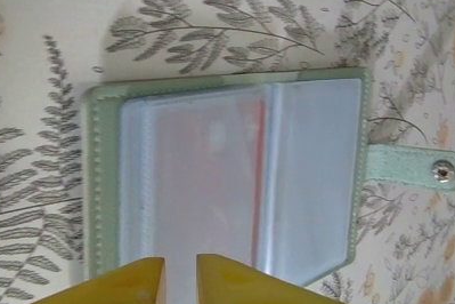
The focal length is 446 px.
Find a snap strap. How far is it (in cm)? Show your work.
Position in the image: (416, 169)
Endpoints: (415, 186), (420, 147)
Apparent span = √((420 - 415)² + (186 - 147)²) = 39 px
True span ≈ 2.1 cm
Distance from the camera = focal length · true span / apparent span = 446 · 2.1 / 39 = 24.0 cm
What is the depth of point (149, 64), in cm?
14.4
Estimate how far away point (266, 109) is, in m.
0.169
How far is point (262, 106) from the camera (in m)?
0.168
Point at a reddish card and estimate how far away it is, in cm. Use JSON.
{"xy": [204, 166], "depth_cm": 15.3}
